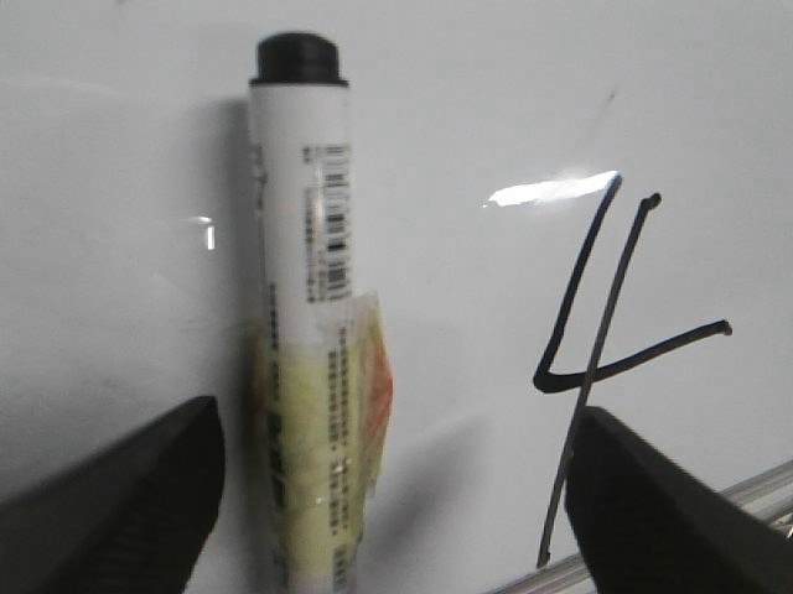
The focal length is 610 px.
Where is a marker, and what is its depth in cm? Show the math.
Position in the image: (304, 248)
Opposite edges: (265, 314), (356, 310)
Size in the image = √((356 − 265)² + (314 − 310)²) = 91 px
Real size ≈ 1.5 cm
Distance = focal length × real size ÷ size in the image = 610 × 1.5 ÷ 91 = 10.1 cm
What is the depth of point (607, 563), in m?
0.10
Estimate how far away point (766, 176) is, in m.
0.16
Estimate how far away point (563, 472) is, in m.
0.15
